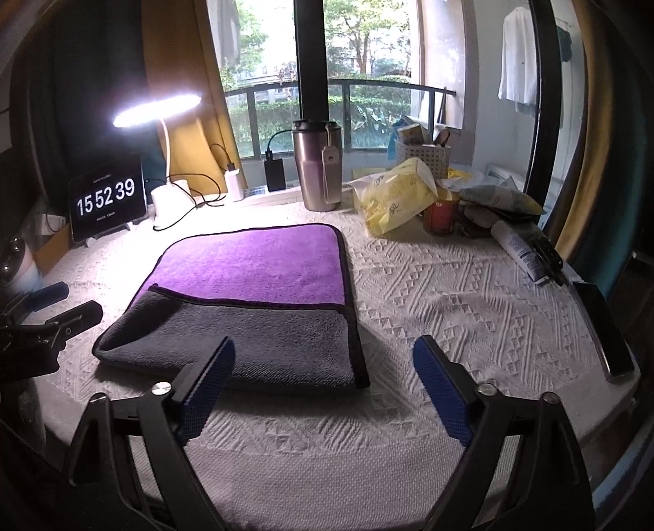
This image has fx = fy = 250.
From where the picture was taken, the tube seen at 519,249 is about 27.9 cm away.
The range from the camera to the steel tumbler seen at 317,163 is 39.7 cm.
Looking at point 343,195 and the yellow bag seen at 393,196, what sits nearer the lens is the yellow bag seen at 393,196.
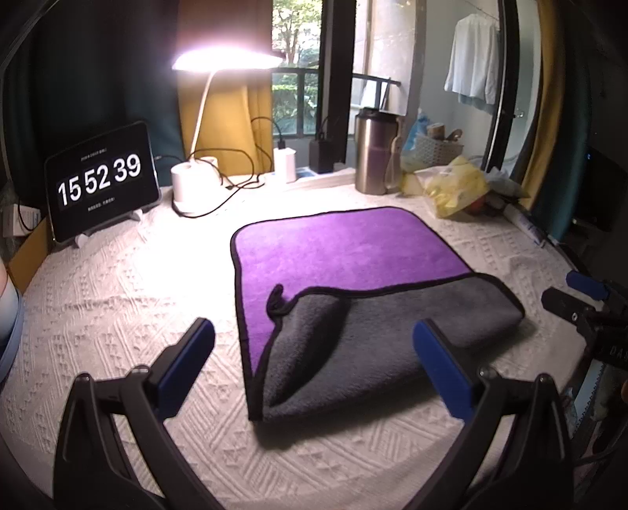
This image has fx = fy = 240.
From where the picture was taken, the white textured cloth seen at 118,298 is about 21.2 cm away.
The range from the camera to the lit desk lamp seen at 196,184 is 38.1 cm.
Looking at point 158,124 and point 303,397, what sits nearer the lens is point 303,397.
